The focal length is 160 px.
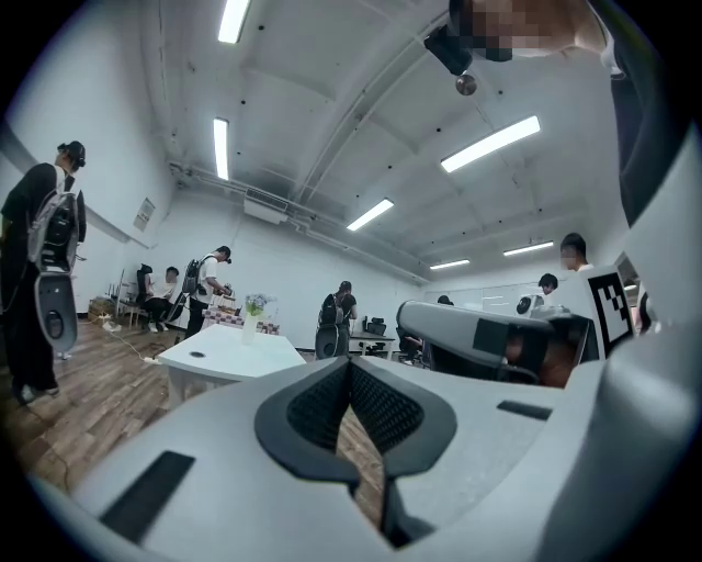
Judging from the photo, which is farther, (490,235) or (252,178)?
(490,235)

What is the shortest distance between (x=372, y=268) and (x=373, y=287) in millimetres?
601

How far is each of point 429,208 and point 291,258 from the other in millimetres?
3590

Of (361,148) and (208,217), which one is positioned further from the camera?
(208,217)

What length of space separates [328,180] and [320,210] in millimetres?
1107

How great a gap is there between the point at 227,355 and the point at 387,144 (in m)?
3.23

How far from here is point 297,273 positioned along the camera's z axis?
13.171 feet

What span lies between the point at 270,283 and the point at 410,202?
3.79 m

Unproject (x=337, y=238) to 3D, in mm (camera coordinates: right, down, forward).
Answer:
(-343, -1067, 4444)

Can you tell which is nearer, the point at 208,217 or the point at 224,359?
the point at 224,359

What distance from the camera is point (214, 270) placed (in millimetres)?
1867

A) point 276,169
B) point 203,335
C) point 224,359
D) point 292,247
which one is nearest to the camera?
point 224,359

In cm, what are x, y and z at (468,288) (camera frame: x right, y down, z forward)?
(397.8, 35.3, 481.9)

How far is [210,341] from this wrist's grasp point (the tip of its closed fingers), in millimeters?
991

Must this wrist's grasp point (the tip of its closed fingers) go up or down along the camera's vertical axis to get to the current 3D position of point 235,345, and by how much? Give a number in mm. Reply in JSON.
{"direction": "down", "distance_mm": 331}

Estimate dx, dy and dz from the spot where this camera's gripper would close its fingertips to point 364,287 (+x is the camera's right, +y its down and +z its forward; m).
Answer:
(0.447, 0.235, 4.904)

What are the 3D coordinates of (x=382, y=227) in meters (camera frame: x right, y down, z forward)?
(0.964, -1.483, 4.741)

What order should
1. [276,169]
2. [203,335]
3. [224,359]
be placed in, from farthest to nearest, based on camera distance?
[276,169] → [203,335] → [224,359]

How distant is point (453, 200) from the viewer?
3.16 metres

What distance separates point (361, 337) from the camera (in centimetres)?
244.1

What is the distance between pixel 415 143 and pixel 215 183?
385.7cm

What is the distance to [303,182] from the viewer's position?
2.99 meters

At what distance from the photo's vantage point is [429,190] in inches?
120.44

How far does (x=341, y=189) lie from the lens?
339.5cm

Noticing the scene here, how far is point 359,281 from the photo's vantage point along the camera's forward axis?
493.4 centimetres

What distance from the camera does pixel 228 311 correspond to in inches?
82.47

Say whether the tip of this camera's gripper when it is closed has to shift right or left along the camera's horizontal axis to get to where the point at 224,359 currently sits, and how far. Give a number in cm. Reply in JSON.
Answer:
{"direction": "left", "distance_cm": 54.1}
